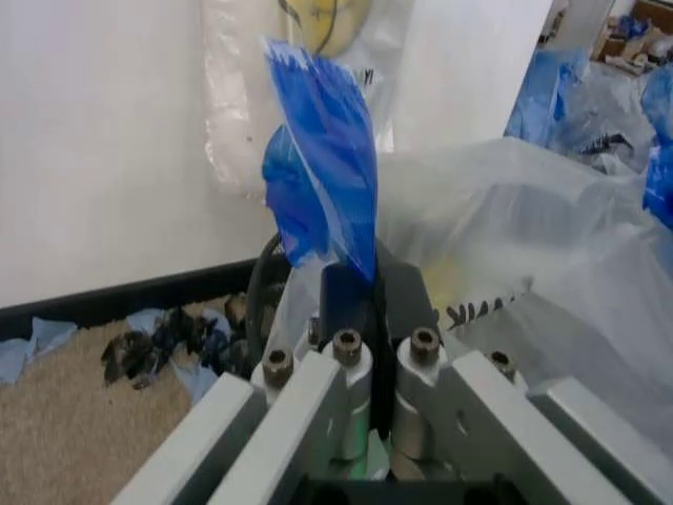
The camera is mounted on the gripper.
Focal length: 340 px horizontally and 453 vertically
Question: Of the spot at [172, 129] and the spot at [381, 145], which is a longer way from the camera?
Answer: The spot at [381, 145] is more distant.

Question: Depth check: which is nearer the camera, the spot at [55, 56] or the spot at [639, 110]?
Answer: The spot at [55, 56] is closer to the camera.

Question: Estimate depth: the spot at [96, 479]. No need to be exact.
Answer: 39 cm or so.

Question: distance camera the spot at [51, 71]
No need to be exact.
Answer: It's 36 cm away.

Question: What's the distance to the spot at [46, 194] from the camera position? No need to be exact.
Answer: It's about 41 cm away.

